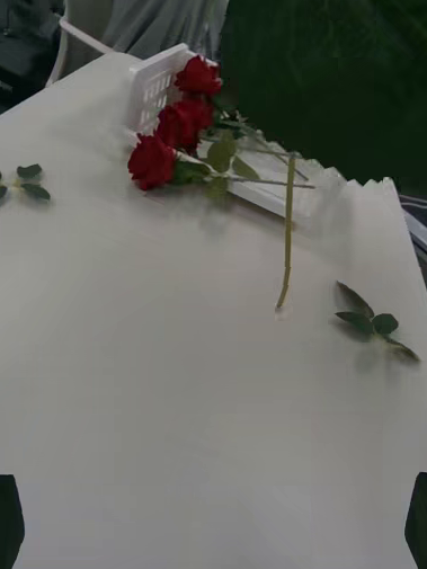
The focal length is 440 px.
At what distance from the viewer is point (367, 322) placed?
0.58 meters

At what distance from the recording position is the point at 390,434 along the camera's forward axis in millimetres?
474

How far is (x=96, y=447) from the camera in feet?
1.19

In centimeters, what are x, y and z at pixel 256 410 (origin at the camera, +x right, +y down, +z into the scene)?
(4.2, 12.4, 43.9)

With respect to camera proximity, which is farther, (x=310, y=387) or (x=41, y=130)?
(x=41, y=130)

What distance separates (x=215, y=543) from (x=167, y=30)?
1242 mm

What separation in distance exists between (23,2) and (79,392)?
2.08 m

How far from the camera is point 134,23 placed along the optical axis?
1.20 metres

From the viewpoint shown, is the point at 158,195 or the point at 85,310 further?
the point at 158,195

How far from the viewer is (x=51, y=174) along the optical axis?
0.60 m

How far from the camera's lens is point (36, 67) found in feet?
6.89

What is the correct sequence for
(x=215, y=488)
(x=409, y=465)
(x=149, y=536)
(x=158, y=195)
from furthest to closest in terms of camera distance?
(x=158, y=195) → (x=409, y=465) → (x=215, y=488) → (x=149, y=536)

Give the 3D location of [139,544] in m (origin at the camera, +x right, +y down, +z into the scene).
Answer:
(-0.054, 0.188, 0.324)

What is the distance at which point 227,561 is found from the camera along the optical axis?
13.22 inches

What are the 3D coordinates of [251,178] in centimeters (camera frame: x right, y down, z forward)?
(6.7, -18.5, 76.2)

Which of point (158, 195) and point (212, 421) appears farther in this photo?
point (158, 195)

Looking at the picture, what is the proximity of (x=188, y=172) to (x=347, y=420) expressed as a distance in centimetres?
39.9

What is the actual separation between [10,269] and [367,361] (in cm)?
42.4

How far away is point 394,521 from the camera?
40.5cm

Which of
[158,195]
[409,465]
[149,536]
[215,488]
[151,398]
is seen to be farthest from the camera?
[158,195]

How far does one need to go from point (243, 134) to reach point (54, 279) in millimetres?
506

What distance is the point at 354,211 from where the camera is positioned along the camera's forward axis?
2.727 ft

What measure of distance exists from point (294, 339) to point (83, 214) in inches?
12.02
